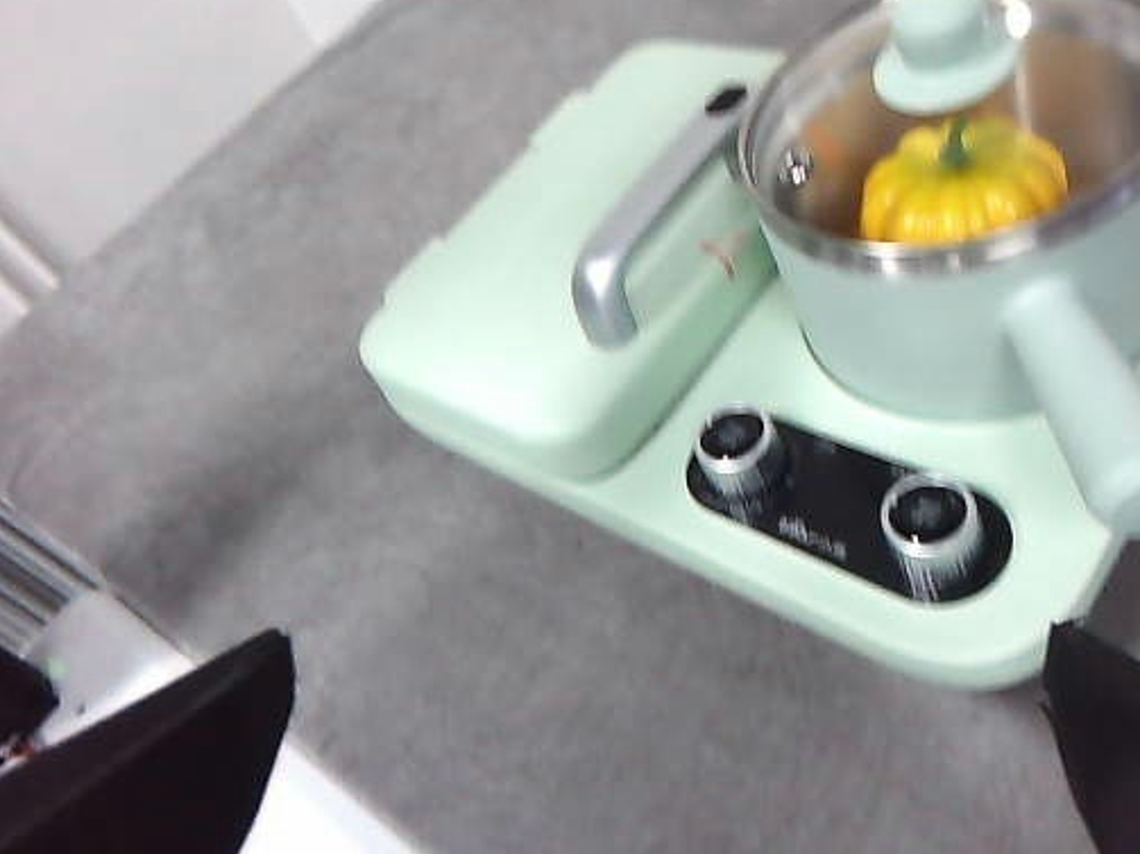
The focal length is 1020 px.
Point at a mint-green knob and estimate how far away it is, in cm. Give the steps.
Pixel: (950, 50)
Edges: (901, 1), (971, 101)
Span in the image = sqrt((971 - 901)^2 + (101 - 1)^2) = 122 px
Actual span ≈ 4.1 cm
Distance = focal length * actual span / span in the image = 1020 * 4.1 / 122 = 34.3 cm
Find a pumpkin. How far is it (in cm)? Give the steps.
Pixel: (959, 180)
Edges: (866, 180), (1066, 180)
Span in the image = 1066 - 866 = 200 px
Actual span ≈ 7.8 cm
Distance = focal length * actual span / span in the image = 1020 * 7.8 / 200 = 39.8 cm
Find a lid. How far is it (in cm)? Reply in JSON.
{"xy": [900, 137], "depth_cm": 43.1}
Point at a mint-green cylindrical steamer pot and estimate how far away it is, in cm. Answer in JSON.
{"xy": [1030, 316], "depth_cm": 34.2}
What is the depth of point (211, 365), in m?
0.685
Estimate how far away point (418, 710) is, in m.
0.461
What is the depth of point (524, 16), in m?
0.852
